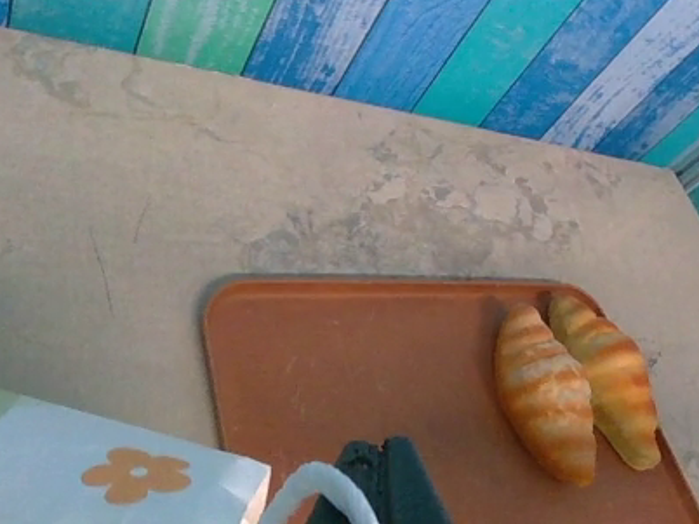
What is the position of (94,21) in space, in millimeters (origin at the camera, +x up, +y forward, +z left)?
(189, 532, 200)

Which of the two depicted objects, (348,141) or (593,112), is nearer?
(348,141)

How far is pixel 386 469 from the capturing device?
0.083 meters

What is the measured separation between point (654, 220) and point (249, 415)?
584mm

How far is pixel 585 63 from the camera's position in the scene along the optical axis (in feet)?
2.332

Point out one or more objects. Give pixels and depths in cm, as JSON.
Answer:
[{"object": "table", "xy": [77, 169], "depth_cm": 45.6}, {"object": "white loop handle", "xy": [319, 476], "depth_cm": 8.2}, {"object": "flat brown tray", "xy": [371, 378], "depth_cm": 47.0}]

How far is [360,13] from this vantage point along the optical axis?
23.20 inches

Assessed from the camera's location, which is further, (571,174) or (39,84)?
(571,174)

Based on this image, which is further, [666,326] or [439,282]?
[666,326]

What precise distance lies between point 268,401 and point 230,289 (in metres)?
0.078

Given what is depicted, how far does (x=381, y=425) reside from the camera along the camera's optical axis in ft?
1.487

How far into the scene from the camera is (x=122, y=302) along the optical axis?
41.9 centimetres

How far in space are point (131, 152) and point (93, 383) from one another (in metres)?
0.178

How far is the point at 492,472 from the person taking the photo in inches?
18.68

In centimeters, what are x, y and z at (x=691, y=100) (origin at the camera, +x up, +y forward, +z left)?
(19.9, 81.0, -42.0)

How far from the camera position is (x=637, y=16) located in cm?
67.2

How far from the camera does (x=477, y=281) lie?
0.566 metres

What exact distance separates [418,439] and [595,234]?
1.189 feet
